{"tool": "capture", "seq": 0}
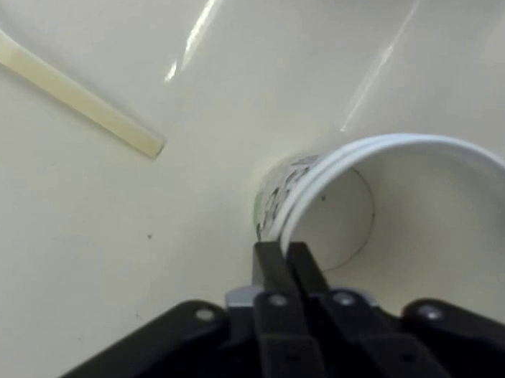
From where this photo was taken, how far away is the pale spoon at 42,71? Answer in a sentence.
Seen from the camera, the pale spoon at 42,71 lies at a depth of 0.248 m.
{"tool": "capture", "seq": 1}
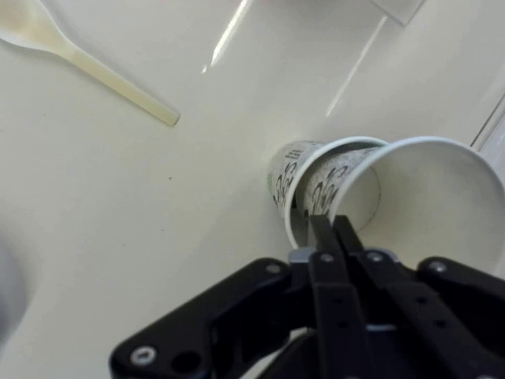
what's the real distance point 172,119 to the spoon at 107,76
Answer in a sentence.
A string stretched from point 172,119 to the spoon at 107,76 would measure 0.056 m.
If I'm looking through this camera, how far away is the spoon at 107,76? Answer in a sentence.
From the viewpoint of this photo, the spoon at 107,76 is 0.289 m away.
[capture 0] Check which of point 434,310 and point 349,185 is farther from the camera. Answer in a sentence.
Comparing point 349,185 and point 434,310, the more distant object is point 349,185.
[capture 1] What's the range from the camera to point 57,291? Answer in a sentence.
By my estimate, point 57,291 is 0.327 m from the camera.
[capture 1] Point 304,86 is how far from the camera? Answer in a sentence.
By my estimate, point 304,86 is 0.324 m from the camera.
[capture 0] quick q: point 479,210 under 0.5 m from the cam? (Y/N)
Y
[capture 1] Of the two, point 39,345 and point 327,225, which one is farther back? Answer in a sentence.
For point 39,345 versus point 327,225, the deeper object is point 39,345.
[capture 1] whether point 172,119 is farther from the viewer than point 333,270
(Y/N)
Y
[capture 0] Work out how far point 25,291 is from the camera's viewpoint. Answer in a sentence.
The depth of point 25,291 is 0.268 m.
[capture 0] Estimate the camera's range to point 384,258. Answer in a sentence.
From the lens, point 384,258 is about 0.277 m away.
